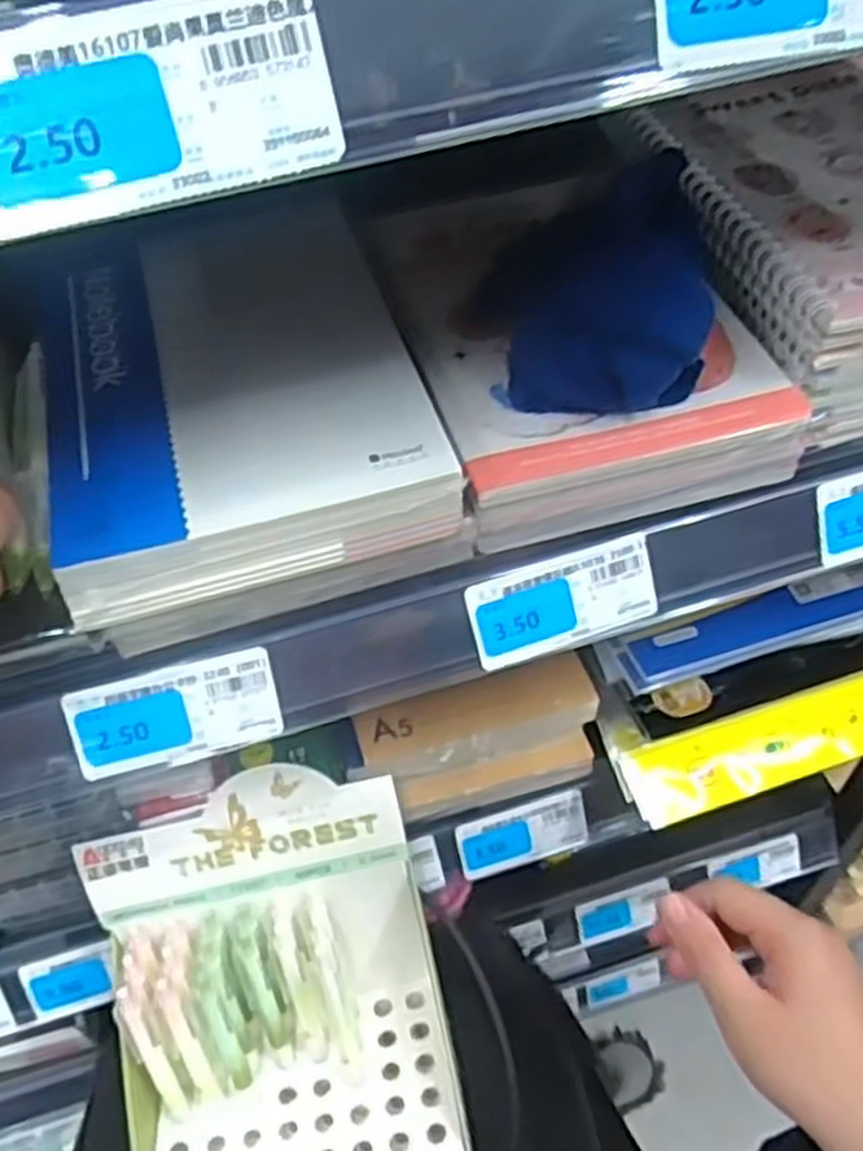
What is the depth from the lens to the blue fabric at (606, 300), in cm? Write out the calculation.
Edges: (648, 155), (648, 411)
True span across the line of sight ≈ 10.6 cm
Span in pixels = 411 − 155 = 256 px
Focal length ≈ 930 px
Depth = focal length × true span ÷ span in pixels = 930 × 10.6 ÷ 256 = 38.5 cm
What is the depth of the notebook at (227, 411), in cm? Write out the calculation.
Edges: (50, 527), (457, 460)
True span across the line of sight ≈ 17.4 cm
Span in pixels = √((457 − 50)² + (527 − 460)²) = 412 px
Depth = focal length × true span ÷ span in pixels = 930 × 17.4 ÷ 412 = 39.3 cm
